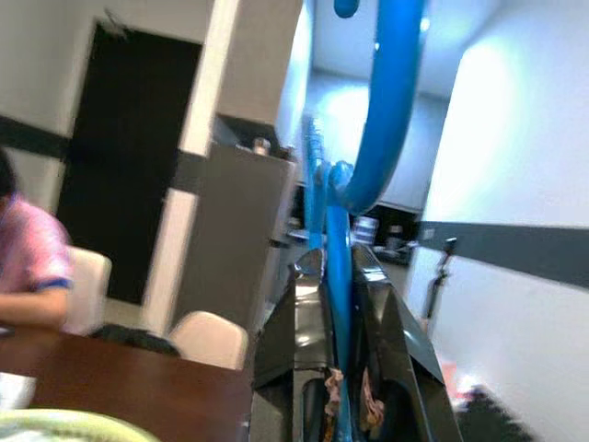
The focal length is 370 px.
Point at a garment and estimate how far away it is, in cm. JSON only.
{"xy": [35, 264], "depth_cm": 90.0}
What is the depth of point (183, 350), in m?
1.00
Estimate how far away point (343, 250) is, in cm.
9.0
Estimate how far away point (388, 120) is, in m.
0.06
